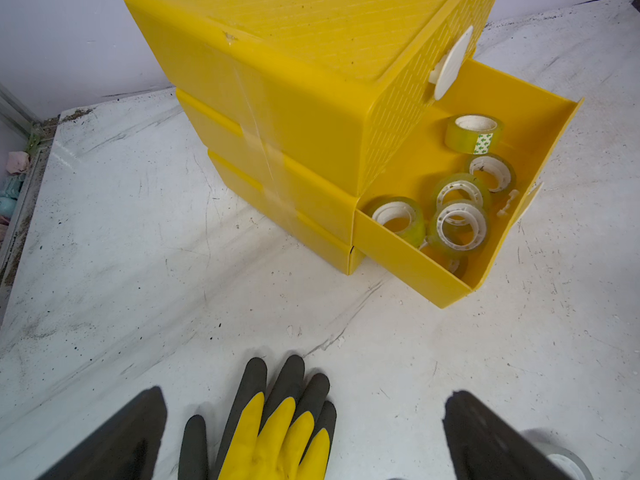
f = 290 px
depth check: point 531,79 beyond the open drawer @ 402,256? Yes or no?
yes

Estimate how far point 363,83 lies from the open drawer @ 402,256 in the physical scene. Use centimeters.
11.7 cm

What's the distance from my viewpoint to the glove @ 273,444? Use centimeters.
25.1 cm

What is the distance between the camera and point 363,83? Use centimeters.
14.2 cm

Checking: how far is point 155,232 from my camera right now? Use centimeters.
37.7 cm

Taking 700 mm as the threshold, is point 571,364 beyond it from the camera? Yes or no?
no

